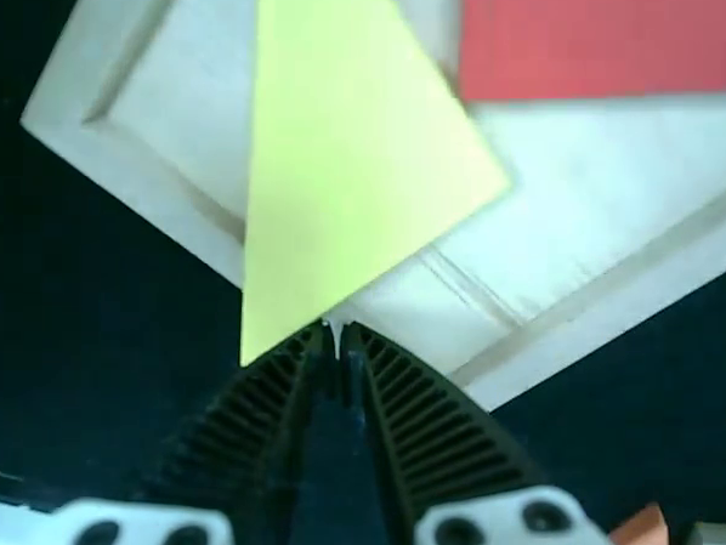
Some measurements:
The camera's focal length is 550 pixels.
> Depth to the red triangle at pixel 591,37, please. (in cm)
9 centimeters
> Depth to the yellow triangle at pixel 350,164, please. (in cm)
11 centimeters
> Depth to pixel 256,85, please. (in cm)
11 centimeters
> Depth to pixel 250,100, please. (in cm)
11 centimeters
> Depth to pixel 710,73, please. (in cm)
10 centimeters
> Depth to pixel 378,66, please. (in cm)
10 centimeters
